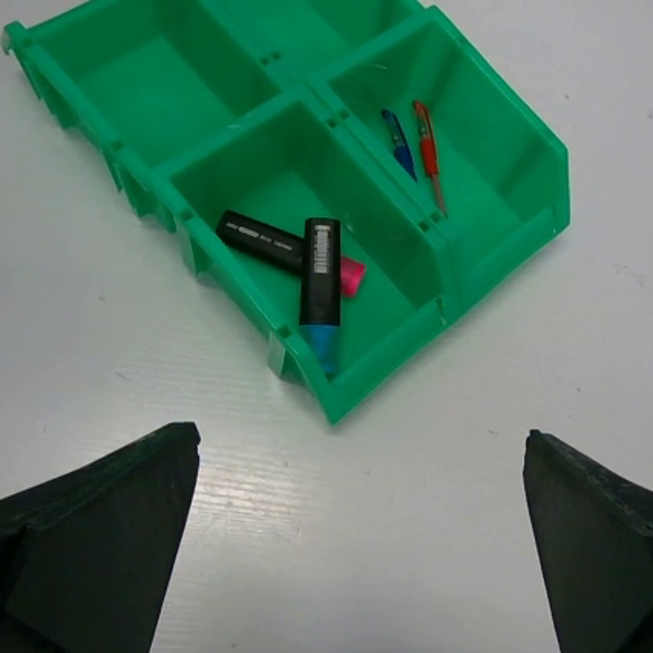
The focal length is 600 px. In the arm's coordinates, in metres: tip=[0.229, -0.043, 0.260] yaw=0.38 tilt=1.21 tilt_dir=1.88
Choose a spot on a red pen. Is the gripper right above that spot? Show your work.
Red pen: at (426, 146)
Going straight down, the gripper lands at: (294, 520)
Error right in the image ≈ 0.085 m
Error up in the image ≈ 0.286 m
Image right, in the arm's axes = (cos(yaw), sin(yaw)) = (cos(0.38), sin(0.38)) = (0.929, 0.371)
Image up, in the arm's axes = (-sin(yaw), cos(yaw)) = (-0.371, 0.929)
Move = error right · image right + error up · image up = 0.085 · (0.929, 0.371) + 0.286 · (-0.371, 0.929) = (-0.027, 0.297) m
Target = tip + move = (0.229, -0.043) + (-0.027, 0.297) = (0.202, 0.254) m
Distance to move = √((-0.027)² + 0.297²) = 0.298 m
Lined up (within 0.02 m)? 0.298 ≥ 0.02, so no
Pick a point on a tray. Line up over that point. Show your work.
Tray: at (160, 78)
Going straight down, the gripper lands at: (294, 520)
Error right in the image ≈ -0.121 m
Error up in the image ≈ 0.322 m
Image right, in the arm's axes = (cos(yaw), sin(yaw)) = (cos(0.38), sin(0.38)) = (0.929, 0.371)
Image up, in the arm's axes = (-sin(yaw), cos(yaw)) = (-0.371, 0.929)
Move = error right · image right + error up · image up = -0.121 · (0.929, 0.371) + 0.322 · (-0.371, 0.929) = (-0.232, 0.254) m
Target = tip + move = (0.229, -0.043) + (-0.232, 0.254) = (-0.003, 0.211) m
Distance to move = √((-0.232)² + 0.254²) = 0.344 m
Lined up to begin with (within 0.02 m)? 0.344 ≥ 0.02, so no
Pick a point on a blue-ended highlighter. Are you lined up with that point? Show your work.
Blue-ended highlighter: at (318, 293)
Going straight down, the gripper lands at: (294, 520)
Error right in the image ≈ 0.005 m
Error up in the image ≈ 0.145 m
Image right, in the arm's axes = (cos(yaw), sin(yaw)) = (cos(0.38), sin(0.38)) = (0.929, 0.371)
Image up, in the arm's axes = (-sin(yaw), cos(yaw)) = (-0.371, 0.929)
Move = error right · image right + error up · image up = 0.005 · (0.929, 0.371) + 0.145 · (-0.371, 0.929) = (-0.049, 0.137) m
Target = tip + move = (0.229, -0.043) + (-0.049, 0.137) = (0.180, 0.094) m
Distance to move = √((-0.049)² + 0.137²) = 0.145 m
Lined up (within 0.02 m)? 0.145 ≥ 0.02, so no
